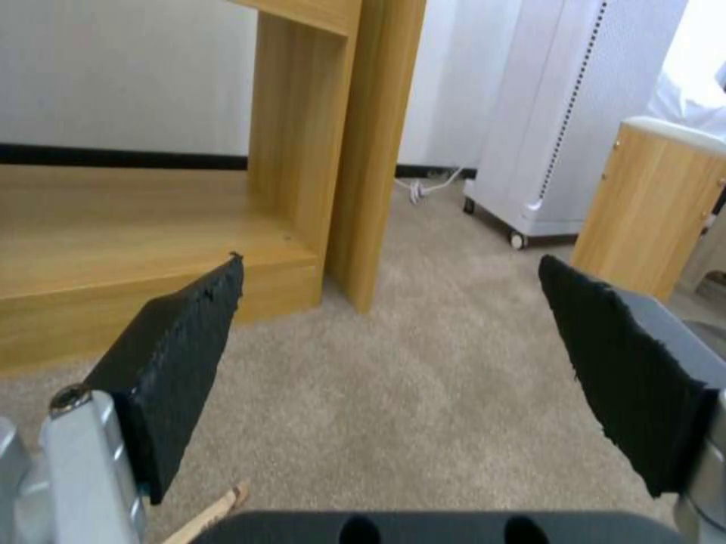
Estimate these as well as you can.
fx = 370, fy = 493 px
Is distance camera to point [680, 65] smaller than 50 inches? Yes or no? no
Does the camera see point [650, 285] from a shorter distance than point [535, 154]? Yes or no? yes
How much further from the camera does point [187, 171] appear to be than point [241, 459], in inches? Point [187, 171] sits deeper in the scene than point [241, 459], by 16.0 inches.
